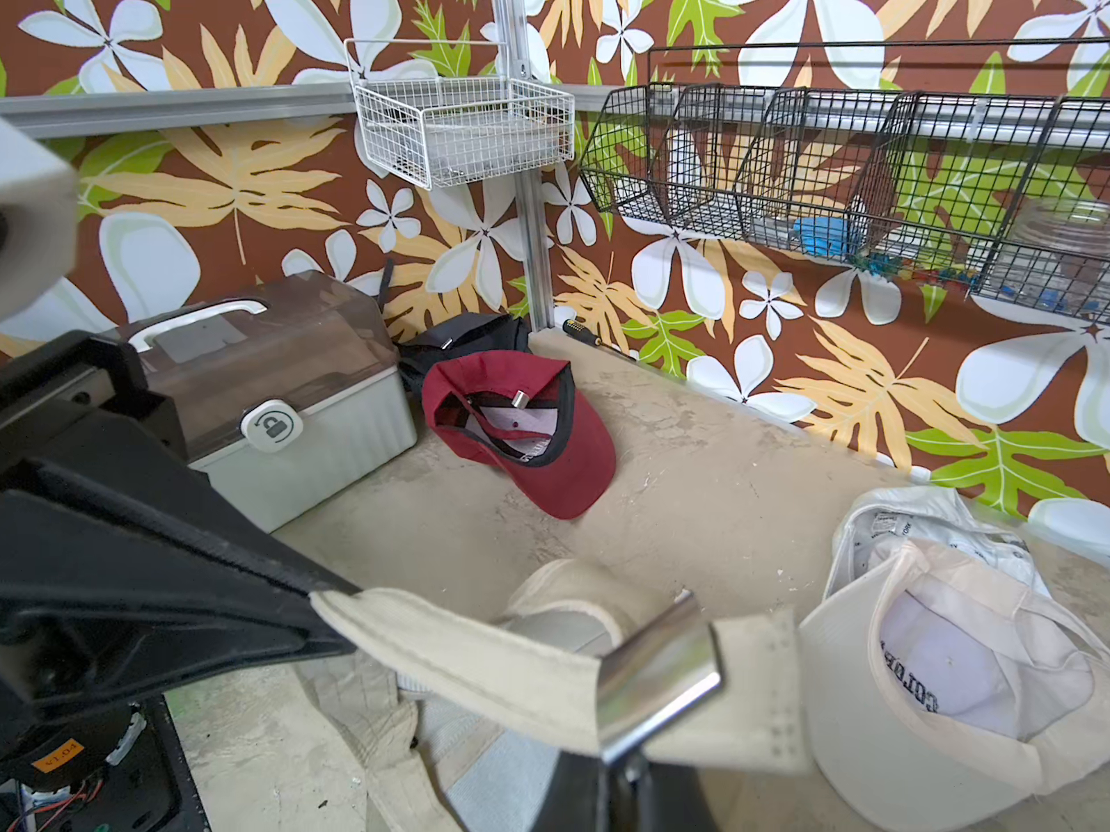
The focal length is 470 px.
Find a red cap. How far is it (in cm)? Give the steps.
Position in the image: (542, 436)
Opposite edges: (440, 362), (613, 473)
Apparent size = √((613 − 440)² + (473 − 362)²) = 206 px
Real size ≈ 25.7 cm
Depth = focal length × real size / apparent size = 470 × 25.7 / 206 = 58.6 cm
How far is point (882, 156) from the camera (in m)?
0.52
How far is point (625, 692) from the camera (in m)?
0.07
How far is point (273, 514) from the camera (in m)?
0.56
